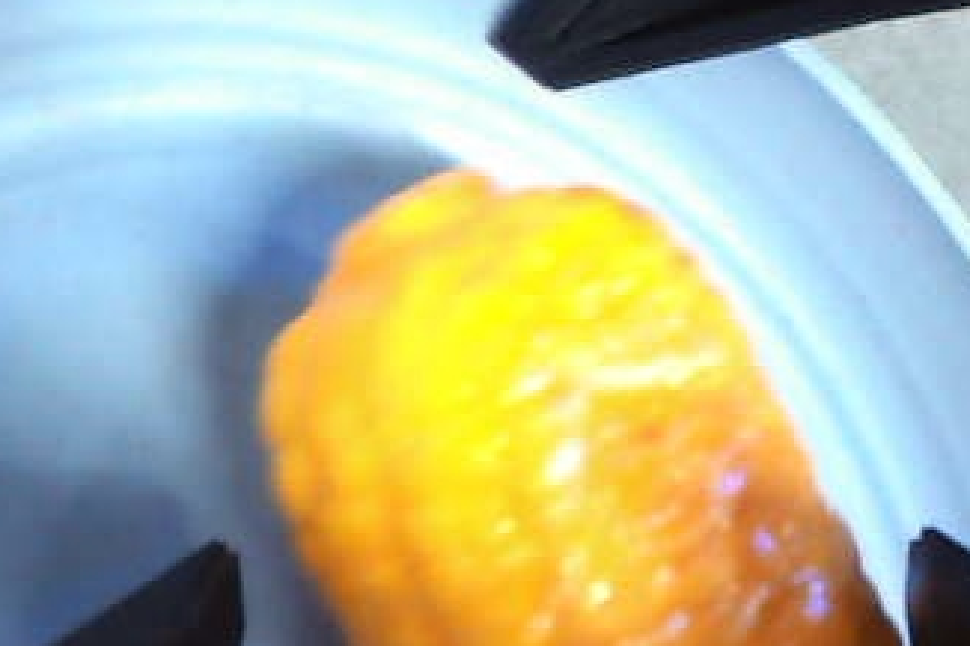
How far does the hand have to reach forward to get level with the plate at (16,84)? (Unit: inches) 2.0 in.
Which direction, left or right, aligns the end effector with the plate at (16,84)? Left.
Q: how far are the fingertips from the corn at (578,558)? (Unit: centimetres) 0.7 cm.
